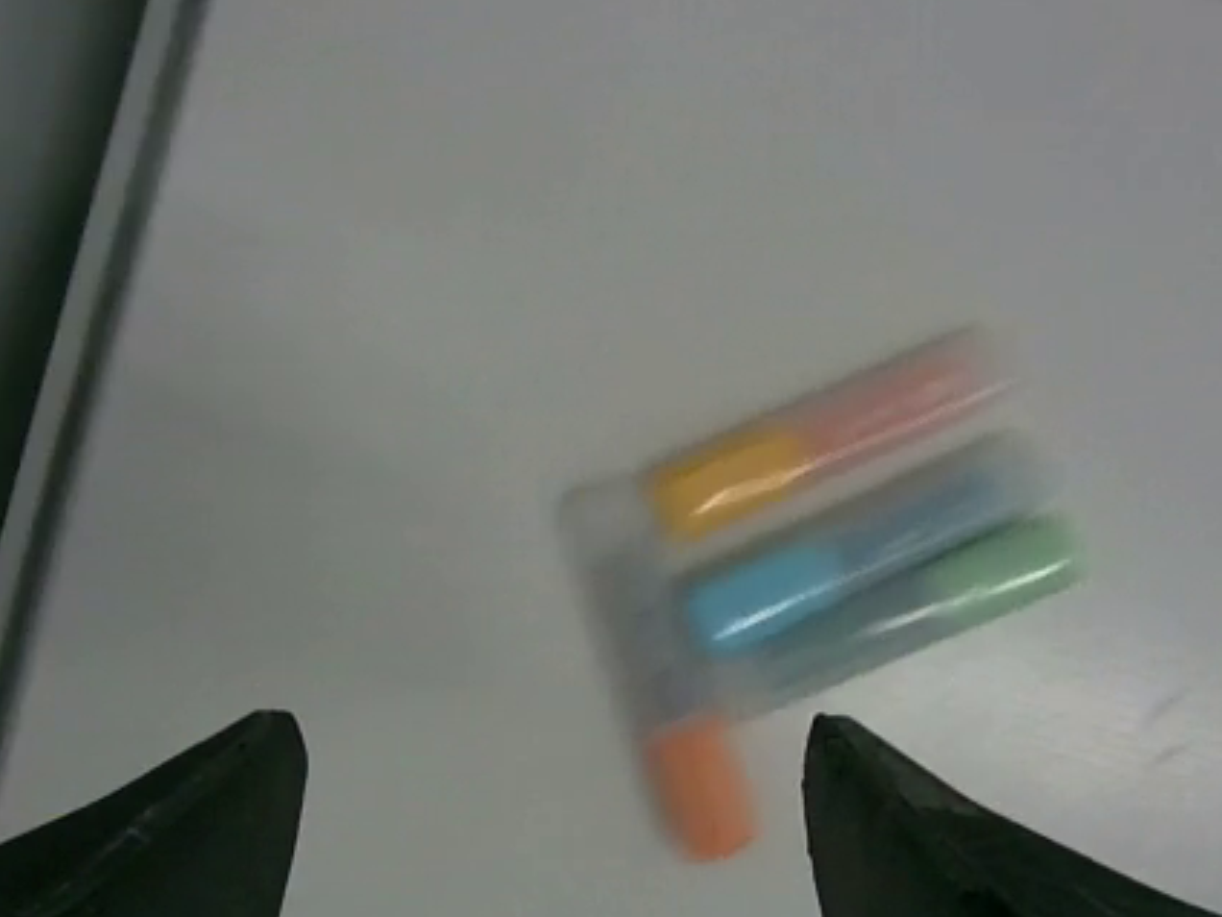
**Question:** What is the real-world size of the orange cap at <704, 794> at its longest?
**Answer:** 4.3 centimeters

**Question:** What's the actual width across the orange cap at <704, 794>?
**Answer:** 2.7 centimeters

**Question:** What would a ruler say the green highlighter at <1024, 563> is, lengthwise?
**Answer:** 11.9 centimeters

**Question:** Looking at this photo, what's the depth of the orange cap at <704, 794>?
**Answer:** 34.8 centimeters

**Question:** Check whether the width of the green highlighter at <1024, 563> is under 4 centimeters. Return a boolean.
**Answer:** True

**Question:** What is the distance between the orange cap at <704, 794> and the green highlighter at <1024, 563>, measured point to point?
**Answer:** 12.4 centimeters

**Question:** Estimate how far from the lens the green highlighter at <1024, 563> is.
**Answer:** 35.4 centimeters

